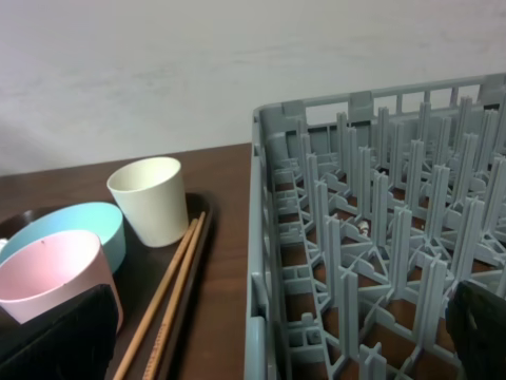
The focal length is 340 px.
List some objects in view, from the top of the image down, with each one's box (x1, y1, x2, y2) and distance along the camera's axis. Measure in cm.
wooden chopstick: [142, 212, 206, 380]; 25.8 cm
wooden chopstick: [114, 220, 197, 380]; 32.5 cm

